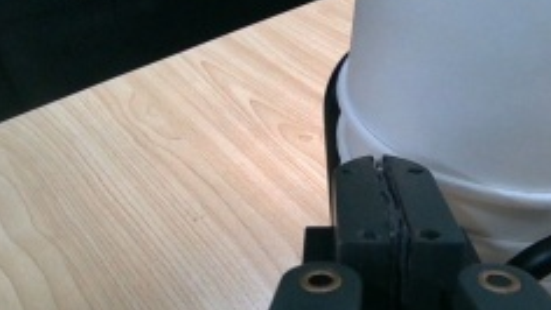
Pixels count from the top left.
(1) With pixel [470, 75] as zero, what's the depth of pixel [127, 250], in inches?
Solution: about 7.4 inches
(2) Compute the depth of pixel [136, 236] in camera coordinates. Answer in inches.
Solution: about 11.2 inches
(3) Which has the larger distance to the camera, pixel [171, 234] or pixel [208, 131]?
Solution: pixel [208, 131]
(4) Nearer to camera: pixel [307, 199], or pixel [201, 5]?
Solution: pixel [307, 199]
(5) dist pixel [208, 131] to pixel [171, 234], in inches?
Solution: about 3.6 inches
